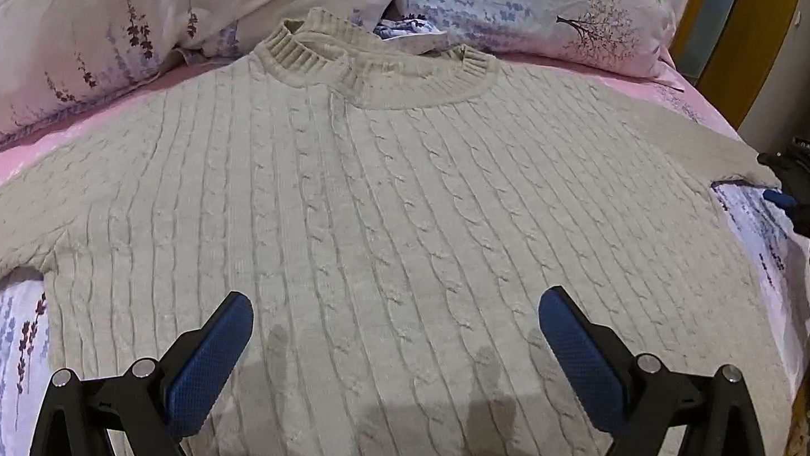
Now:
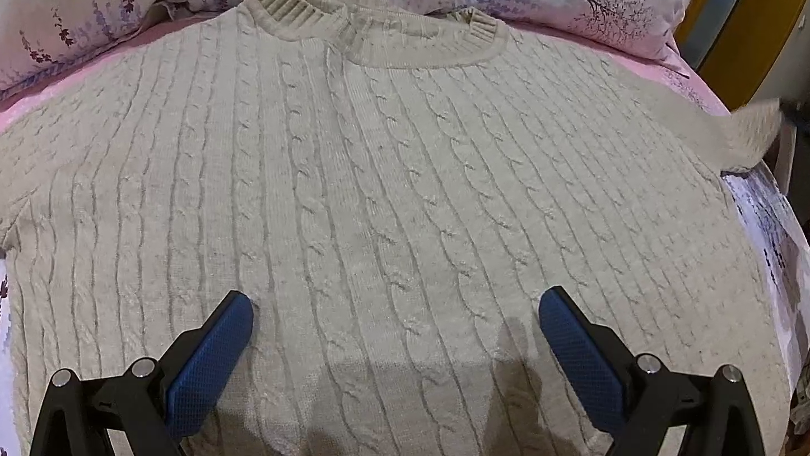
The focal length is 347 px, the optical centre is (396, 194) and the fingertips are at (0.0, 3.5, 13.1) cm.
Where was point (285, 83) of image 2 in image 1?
[295, 128]
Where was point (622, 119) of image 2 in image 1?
[608, 142]
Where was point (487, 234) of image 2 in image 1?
[472, 254]
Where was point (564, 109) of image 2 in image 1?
[551, 137]
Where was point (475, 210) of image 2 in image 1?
[461, 234]
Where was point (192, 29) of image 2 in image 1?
[208, 76]
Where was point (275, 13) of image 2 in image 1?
[283, 61]
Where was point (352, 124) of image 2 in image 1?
[354, 162]
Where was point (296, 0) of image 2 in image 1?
[301, 49]
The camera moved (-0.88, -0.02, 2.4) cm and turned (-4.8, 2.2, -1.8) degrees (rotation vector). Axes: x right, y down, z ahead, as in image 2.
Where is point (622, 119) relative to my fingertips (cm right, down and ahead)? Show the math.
Same point in image 1: (608, 142)
Lens distortion: too large to triangulate
Depth ≈ 22.6 cm
Right of the camera ≈ 17.7 cm
Down from the camera ≈ -5.8 cm
Offset = (right, down, depth) - fingertips = (17.7, -5.8, 22.6) - (0.0, 3.5, 13.1) = (17.7, -9.3, 9.5) cm
Between the fingers? no
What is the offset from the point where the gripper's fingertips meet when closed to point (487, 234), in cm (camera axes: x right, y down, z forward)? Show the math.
Same point in image 1: (472, 254)
Lens distortion: small
Without the rotation = (472, 254) rotated by (4.8, -2.2, 1.8) degrees = (456, 226)
Shift in x = 456 - 487 = -31 px
Pixels from centre = 456 - 396 = 60 px
Depth = (focal length × move right - pixels from centre × move ahead) / shift = (347 × (-0.88) - 60 × 2.4) / (-31) = (-305.36 - 144) / (-31) = -449.36 / (-31) = 14.5 cm
Right of the camera = (x - centre x) × depth / focal length = (487 - 396) × 14.5 / 347 = 3.8 cm
Down from the camera = (y - centre y) × depth / focal length = (234 - 194) × 14.5 / 347 = 1.7 cm
Offset = (right, down, depth) - fingertips = (3.8, 1.7, 14.5) - (0.0, 3.5, 13.1) = (3.8, -1.8, 1.4) cm
Between the fingers? no
